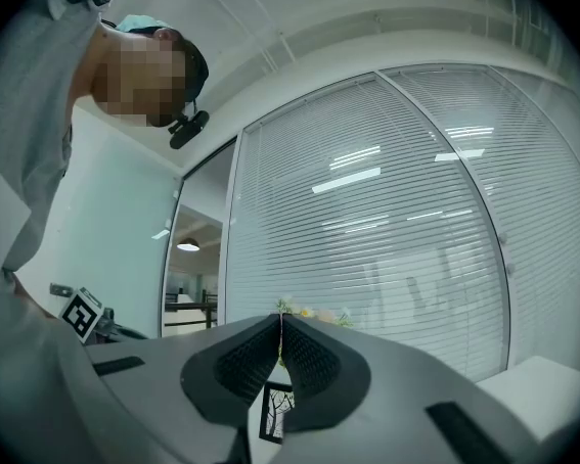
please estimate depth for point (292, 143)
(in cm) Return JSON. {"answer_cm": 81.5}
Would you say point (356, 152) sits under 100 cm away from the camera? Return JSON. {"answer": true}
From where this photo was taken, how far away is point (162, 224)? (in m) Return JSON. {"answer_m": 1.201}
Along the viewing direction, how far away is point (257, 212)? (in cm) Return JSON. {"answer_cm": 75.2}
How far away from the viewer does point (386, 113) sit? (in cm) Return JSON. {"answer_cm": 59.5}
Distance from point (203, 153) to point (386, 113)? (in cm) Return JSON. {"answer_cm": 154.7}
